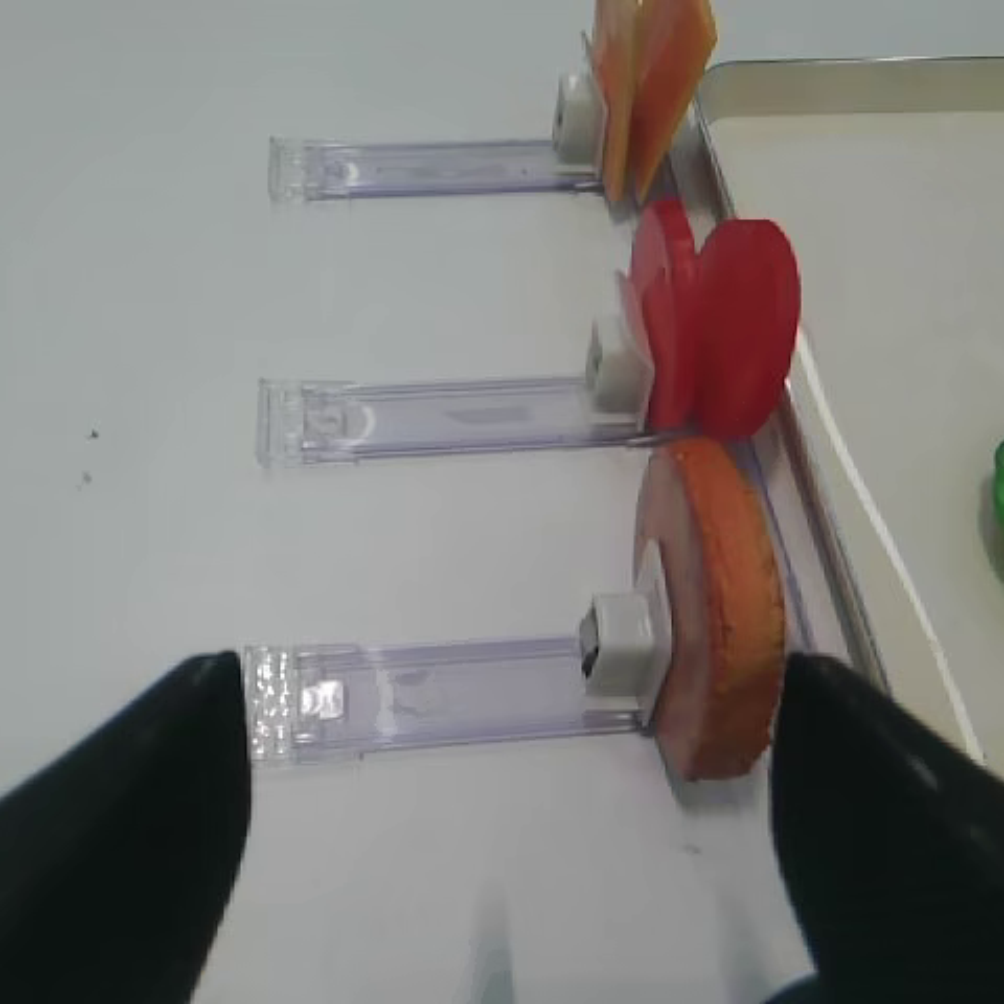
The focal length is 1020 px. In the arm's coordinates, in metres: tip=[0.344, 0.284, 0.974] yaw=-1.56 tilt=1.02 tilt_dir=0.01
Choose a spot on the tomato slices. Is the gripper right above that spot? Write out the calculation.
Tomato slices: at (733, 323)
Where the gripper would land: (505, 999)
Gap right in the picture ~ 0.077 m
Gap up in the picture ~ 0.187 m
Picture right, in the arm's axes = (cos(yaw), sin(yaw)) = (cos(-1.56), sin(-1.56)) = (0.011, -1.000)
Picture up, in the arm's axes = (-sin(yaw), cos(yaw)) = (1.000, 0.011)
Move = gap right * picture right + gap up * picture up = 0.077 * (0.011, -1.000) + 0.187 * (1.000, 0.011) = (0.188, -0.075) m
Target = tip + move = (0.344, 0.284) + (0.188, -0.075) = (0.532, 0.209) m
Distance to move = sqrt(0.188**2 + (-0.075)**2) = 0.202 m
Lined up (within 0.02 m)? 0.202 >= 0.02, so no
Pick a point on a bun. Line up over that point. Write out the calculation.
Bun: at (722, 615)
Where the gripper would land: (505, 999)
Gap right in the picture ~ 0.054 m
Gap up in the picture ~ 0.068 m
Picture right, in the arm's axes = (cos(yaw), sin(yaw)) = (cos(-1.56), sin(-1.56)) = (0.011, -1.000)
Picture up, in the arm's axes = (-sin(yaw), cos(yaw)) = (1.000, 0.011)
Move = gap right * picture right + gap up * picture up = 0.054 * (0.011, -1.000) + 0.068 * (1.000, 0.011) = (0.069, -0.053) m
Target = tip + move = (0.344, 0.284) + (0.069, -0.053) = (0.413, 0.231) m
Distance to move = sqrt(0.069**2 + (-0.053)**2) = 0.087 m
Lined up before moving (within 0.02 m)? 0.087 >= 0.02, so no
